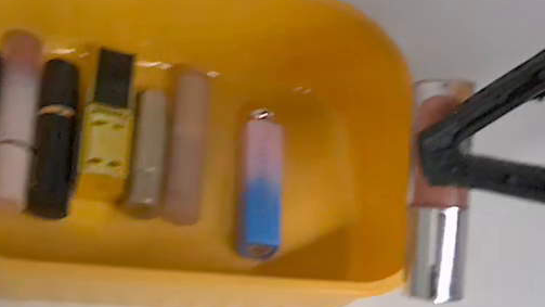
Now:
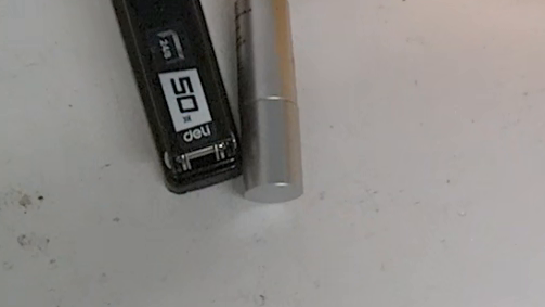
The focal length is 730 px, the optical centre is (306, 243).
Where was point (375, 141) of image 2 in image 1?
out of view
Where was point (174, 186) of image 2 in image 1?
out of view
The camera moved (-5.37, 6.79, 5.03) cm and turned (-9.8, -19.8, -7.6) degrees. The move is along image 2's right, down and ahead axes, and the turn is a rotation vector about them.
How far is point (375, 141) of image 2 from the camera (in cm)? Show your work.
Same point in image 1: out of view, so can't triangulate
Depth by eye ≈ 29.7 cm
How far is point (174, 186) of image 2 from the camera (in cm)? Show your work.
Same point in image 1: out of view, so can't triangulate
Depth by eye ≈ 27.8 cm
